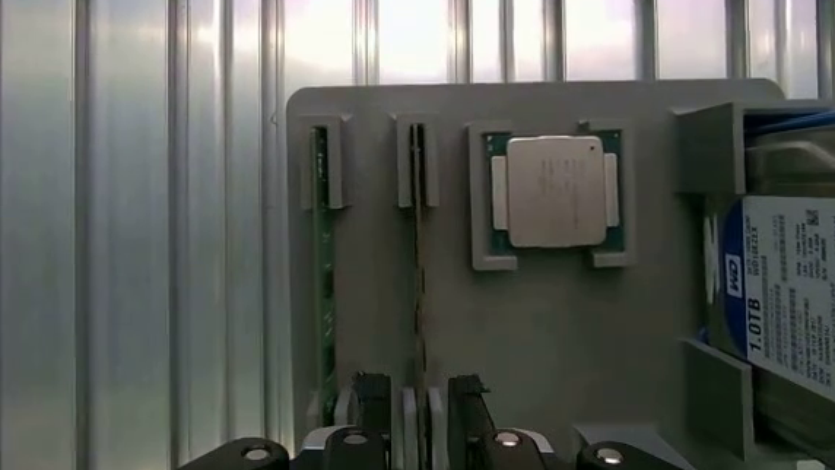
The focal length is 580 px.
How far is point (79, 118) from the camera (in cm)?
24.1
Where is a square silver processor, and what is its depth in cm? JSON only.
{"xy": [556, 189], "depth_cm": 22.2}
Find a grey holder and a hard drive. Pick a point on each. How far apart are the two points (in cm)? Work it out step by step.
Grey holder: at (568, 332), depth ~ 23.4 cm
Hard drive: at (802, 301), depth ~ 17.7 cm
Offset in the image plane ~ 6.0 cm
Depth offset = 23.4 - 17.7 = 5.7 cm
Straight-line distance = sqrt(offset in the image plane**2 + depth offset**2) = sqrt(6.0**2 + 5.7**2) = 8.3 cm
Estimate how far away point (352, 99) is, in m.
0.237
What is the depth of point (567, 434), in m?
0.234
